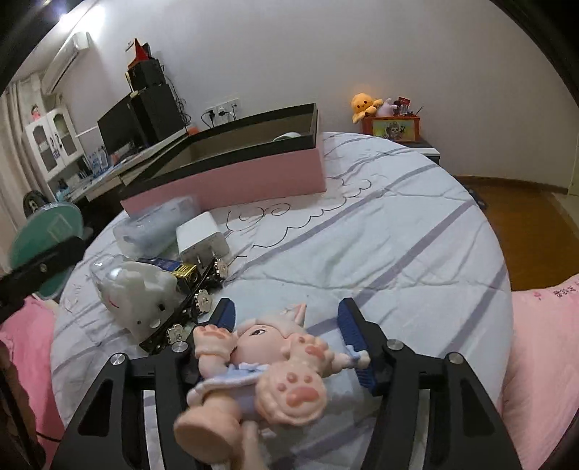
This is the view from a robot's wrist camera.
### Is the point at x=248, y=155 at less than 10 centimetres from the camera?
no

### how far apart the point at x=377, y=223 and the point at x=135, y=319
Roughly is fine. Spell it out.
eighteen centimetres

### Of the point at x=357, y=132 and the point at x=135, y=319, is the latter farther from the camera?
no

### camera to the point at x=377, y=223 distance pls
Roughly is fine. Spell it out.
sixteen centimetres

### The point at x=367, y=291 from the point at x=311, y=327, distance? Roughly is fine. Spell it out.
four centimetres

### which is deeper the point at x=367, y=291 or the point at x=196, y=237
the point at x=196, y=237

